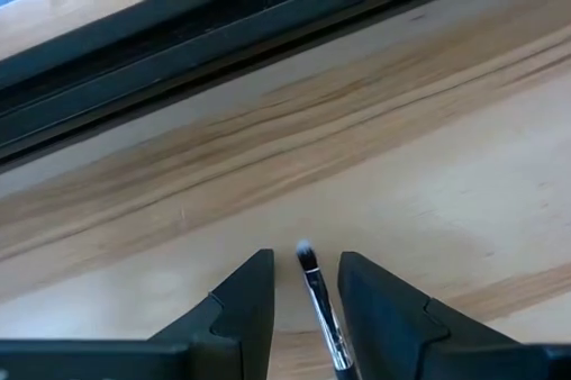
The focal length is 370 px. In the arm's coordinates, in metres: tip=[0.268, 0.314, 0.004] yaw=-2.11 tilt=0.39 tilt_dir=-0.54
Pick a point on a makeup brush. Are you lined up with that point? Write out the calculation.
Makeup brush: pixel (320, 306)
Where the gripper would land: (315, 269)
Gap right in the picture ≈ 0.001 m
Gap up in the picture ≈ -0.010 m
Picture right, in the arm's axes = (cos(yaw), sin(yaw)) = (cos(-2.11), sin(-2.11)) = (-0.513, -0.858)
Picture up, in the arm's axes = (-sin(yaw), cos(yaw)) = (0.858, -0.513)
Move = gap right × picture right + gap up × picture up = 0.001 × (-0.513, -0.858) + (-0.010) × (0.858, -0.513) = (-0.009, 0.004) m
Goal = tip + move = (0.268, 0.314) + (-0.009, 0.004) = (0.259, 0.318) m
Distance to move = √((-0.009)² + 0.004²) = 0.010 m
Lined up (within 0.02 m)? 0.010 < 0.02, so yes
